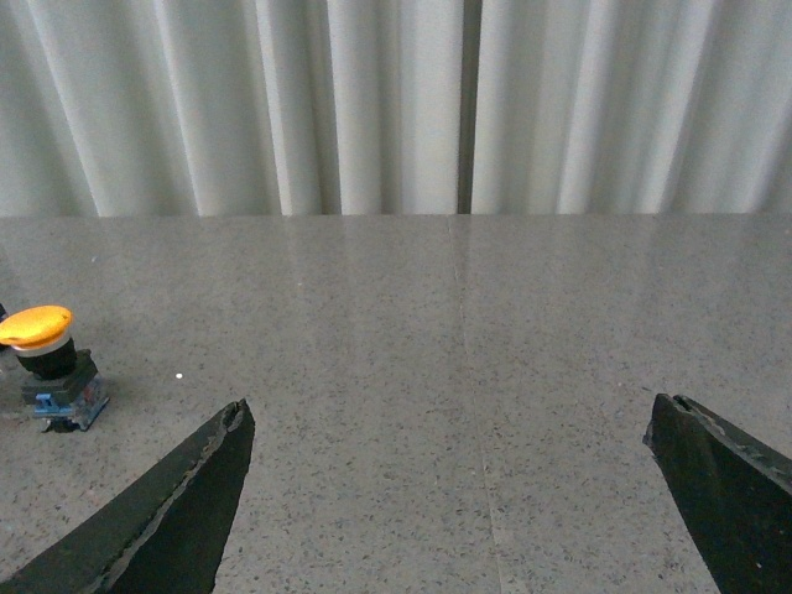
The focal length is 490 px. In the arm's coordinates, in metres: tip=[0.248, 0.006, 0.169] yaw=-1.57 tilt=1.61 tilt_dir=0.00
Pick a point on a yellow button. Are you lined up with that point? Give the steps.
Yellow button: pixel (37, 327)
Spot straight below the gripper: below the image
Offset right in the image ≈ -0.222 m
Offset up in the image ≈ 0.169 m
Image right, in the arm's axes = (cos(yaw), sin(yaw)) = (cos(-1.57), sin(-1.57)) = (0.001, -1.000)
Image up, in the arm's axes = (-sin(yaw), cos(yaw)) = (1.000, 0.001)
Move = offset right * image right + offset up * image up = -0.222 * (0.001, -1.000) + 0.169 * (1.000, 0.001) = (0.169, 0.222) m
New position = tip + move = (0.248, 0.006) + (0.169, 0.222) = (0.417, 0.228) m
Length of the move = sqrt(0.169^2 + 0.222^2) = 0.279 m
Lined up (within 0.02 m)? 0.279 >= 0.02, so no
